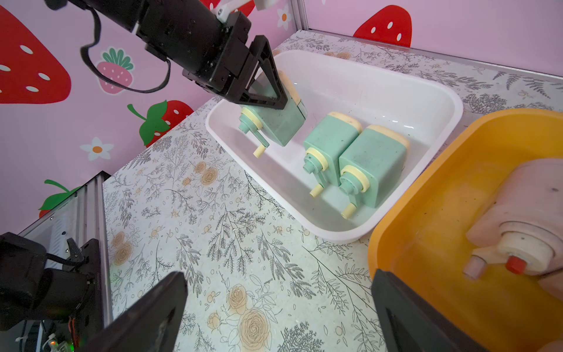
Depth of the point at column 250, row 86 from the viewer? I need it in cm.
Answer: 23.5
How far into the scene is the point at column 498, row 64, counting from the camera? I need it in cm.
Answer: 35.0
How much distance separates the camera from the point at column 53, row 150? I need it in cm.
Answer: 45.9
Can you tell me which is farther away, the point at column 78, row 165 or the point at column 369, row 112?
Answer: point at column 78, row 165
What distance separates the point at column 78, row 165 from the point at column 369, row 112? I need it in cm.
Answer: 69.3
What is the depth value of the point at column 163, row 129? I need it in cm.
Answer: 57.8
